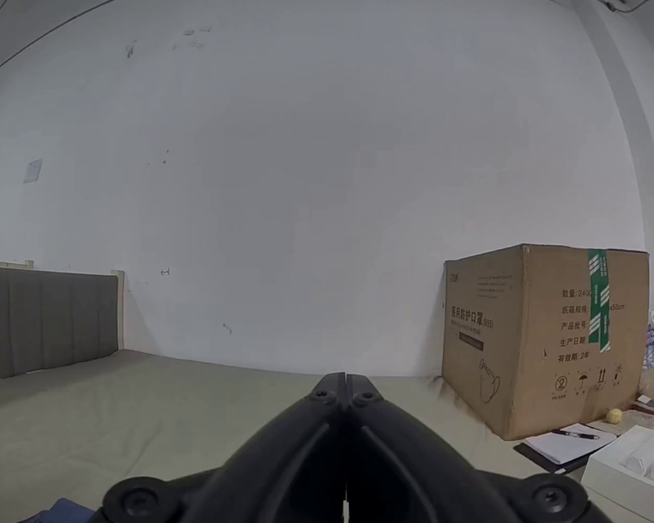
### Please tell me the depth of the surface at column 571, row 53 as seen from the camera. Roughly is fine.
The depth of the surface at column 571, row 53 is 1.3 m.

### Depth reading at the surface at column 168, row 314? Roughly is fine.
In this image, the depth of the surface at column 168, row 314 is roughly 1.3 m.

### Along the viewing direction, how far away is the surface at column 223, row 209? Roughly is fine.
From where the picture was taken, the surface at column 223, row 209 is about 1.3 m away.

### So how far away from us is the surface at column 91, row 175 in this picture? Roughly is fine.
The surface at column 91, row 175 sits 1.3 m from the camera.

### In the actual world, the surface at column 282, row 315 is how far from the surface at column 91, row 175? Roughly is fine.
The distance from the surface at column 282, row 315 to the surface at column 91, row 175 is 1.4 m.

